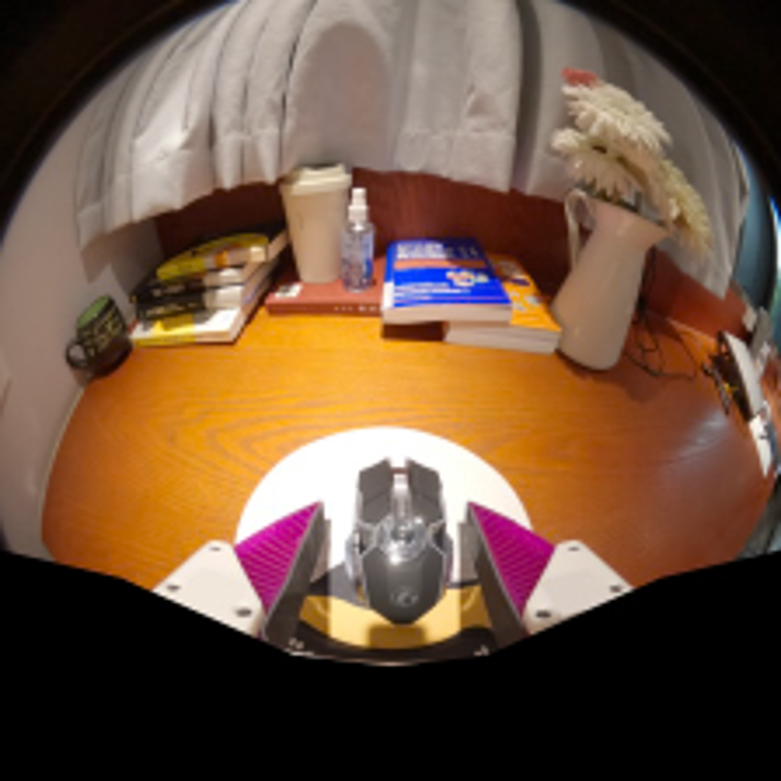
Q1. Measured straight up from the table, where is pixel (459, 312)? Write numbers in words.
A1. Five centimetres

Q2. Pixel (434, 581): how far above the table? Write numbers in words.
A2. Four centimetres

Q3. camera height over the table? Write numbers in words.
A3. Twenty-three centimetres

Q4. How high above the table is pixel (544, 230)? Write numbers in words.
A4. Ten centimetres

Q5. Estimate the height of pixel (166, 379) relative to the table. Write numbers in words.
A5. Zero centimetres

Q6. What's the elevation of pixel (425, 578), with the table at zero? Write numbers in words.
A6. Four centimetres

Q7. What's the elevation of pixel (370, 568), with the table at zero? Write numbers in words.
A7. Four centimetres

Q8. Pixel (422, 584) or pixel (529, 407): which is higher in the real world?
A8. Pixel (422, 584)

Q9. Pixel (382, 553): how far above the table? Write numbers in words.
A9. Four centimetres

